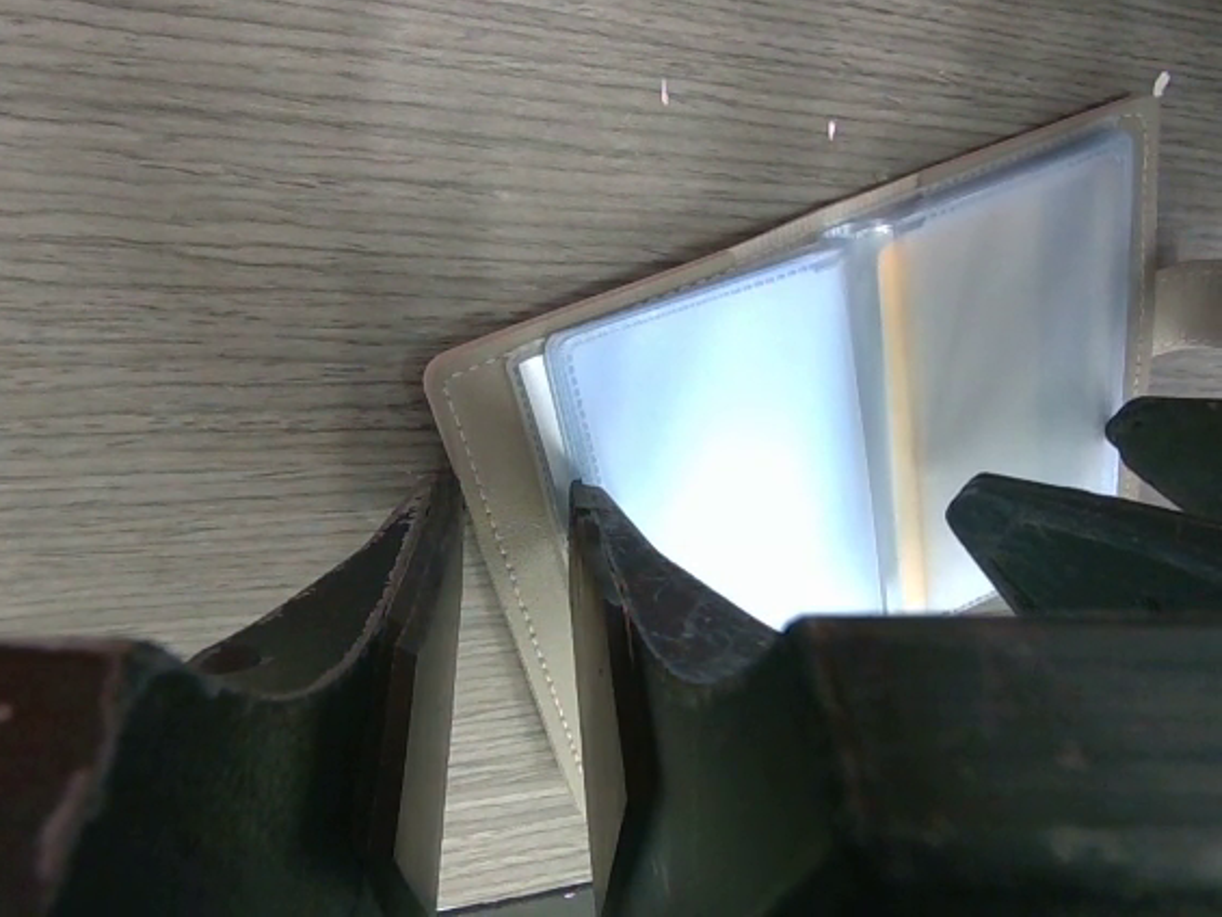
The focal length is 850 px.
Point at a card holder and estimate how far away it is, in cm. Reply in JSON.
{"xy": [1008, 251], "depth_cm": 16.6}
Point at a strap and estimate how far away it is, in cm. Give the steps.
Pixel: (1186, 288)
Endpoints: (1187, 262), (1187, 347)
Apparent span = 347 - 262 = 85 px
Actual span ≈ 1.9 cm
Distance = focal length * actual span / apparent span = 850 * 1.9 / 85 = 19.0 cm
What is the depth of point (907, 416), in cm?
16.9
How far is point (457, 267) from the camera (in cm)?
14.0
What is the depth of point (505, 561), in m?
0.158
